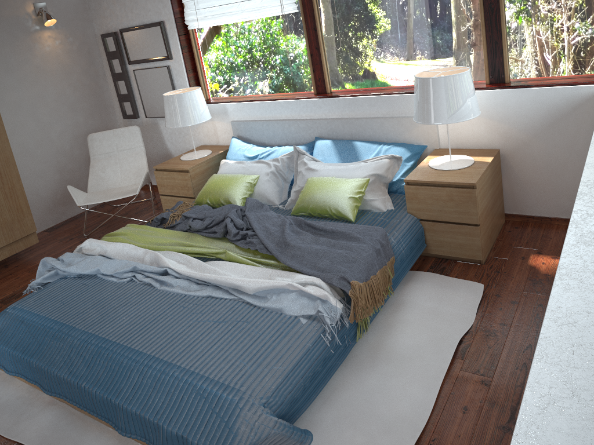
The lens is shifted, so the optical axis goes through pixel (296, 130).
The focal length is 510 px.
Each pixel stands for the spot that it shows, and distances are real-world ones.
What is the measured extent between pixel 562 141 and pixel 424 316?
1.42 metres

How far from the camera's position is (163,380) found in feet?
6.65

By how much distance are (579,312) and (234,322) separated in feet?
5.13

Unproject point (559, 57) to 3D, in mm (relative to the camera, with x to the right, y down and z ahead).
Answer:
(1615, -450, 3114)

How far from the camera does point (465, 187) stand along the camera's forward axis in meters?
2.89

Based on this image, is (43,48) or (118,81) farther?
(118,81)

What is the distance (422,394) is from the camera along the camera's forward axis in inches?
81.4

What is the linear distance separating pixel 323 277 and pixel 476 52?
1927 mm

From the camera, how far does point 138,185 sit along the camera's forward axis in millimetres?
4695

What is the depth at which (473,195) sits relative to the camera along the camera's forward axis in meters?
2.85

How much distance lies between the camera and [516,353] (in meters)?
2.23

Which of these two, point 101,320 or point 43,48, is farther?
point 43,48

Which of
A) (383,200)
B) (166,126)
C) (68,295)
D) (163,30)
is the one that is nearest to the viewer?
(68,295)

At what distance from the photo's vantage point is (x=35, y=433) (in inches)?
87.3

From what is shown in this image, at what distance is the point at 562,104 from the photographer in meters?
3.05

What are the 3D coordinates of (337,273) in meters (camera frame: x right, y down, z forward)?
(0.19, 0.66, 2.34)

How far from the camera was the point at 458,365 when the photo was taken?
7.28 feet

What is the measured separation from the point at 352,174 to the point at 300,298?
1172 mm

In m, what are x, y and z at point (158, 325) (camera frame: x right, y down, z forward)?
(-0.65, 0.91, 2.37)

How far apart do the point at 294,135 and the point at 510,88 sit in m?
1.71

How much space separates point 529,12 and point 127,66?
3743 millimetres

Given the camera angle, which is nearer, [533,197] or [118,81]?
[533,197]

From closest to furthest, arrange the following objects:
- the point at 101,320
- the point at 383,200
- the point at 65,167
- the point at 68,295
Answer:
1. the point at 101,320
2. the point at 68,295
3. the point at 383,200
4. the point at 65,167
